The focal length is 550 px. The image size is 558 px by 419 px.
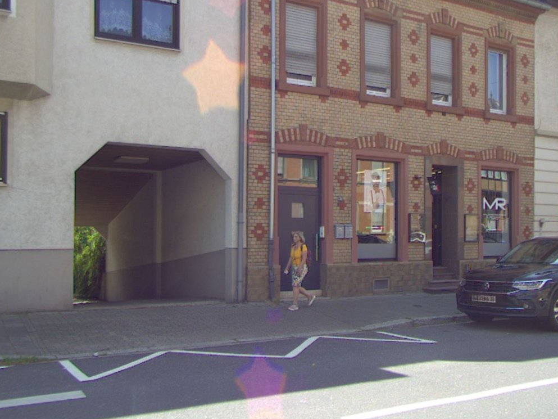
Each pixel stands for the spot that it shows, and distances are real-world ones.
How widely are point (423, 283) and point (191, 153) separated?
6691mm

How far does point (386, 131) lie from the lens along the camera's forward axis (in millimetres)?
13911

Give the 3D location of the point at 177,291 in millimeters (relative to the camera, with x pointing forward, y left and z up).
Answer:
(14725, 2719, -2106)

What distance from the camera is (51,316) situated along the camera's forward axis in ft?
31.4

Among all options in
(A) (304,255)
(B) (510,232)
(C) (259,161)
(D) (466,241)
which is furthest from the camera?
(B) (510,232)

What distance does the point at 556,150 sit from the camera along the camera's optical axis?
17228 mm

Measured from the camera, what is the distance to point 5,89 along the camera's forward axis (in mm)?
9456

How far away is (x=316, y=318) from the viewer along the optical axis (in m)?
10.5

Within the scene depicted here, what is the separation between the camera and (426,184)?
14.0 metres

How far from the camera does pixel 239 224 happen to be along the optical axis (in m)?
11.9

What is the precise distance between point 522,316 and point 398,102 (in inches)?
256

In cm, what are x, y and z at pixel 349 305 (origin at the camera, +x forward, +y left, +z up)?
(1178, -148, -195)

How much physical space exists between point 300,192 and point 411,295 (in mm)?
3680

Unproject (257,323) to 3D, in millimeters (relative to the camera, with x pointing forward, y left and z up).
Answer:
(9873, 403, -1971)

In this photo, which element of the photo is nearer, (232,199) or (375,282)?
(232,199)

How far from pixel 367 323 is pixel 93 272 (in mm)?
15225

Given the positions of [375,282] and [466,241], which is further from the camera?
[466,241]

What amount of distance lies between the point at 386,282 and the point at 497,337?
4.91m

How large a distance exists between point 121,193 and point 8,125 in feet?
29.0

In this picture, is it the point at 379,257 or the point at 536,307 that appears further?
the point at 379,257

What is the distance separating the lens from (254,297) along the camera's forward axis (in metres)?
11.9

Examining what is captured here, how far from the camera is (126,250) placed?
62.2 ft

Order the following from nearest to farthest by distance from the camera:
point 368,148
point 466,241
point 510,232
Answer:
point 368,148 < point 466,241 < point 510,232
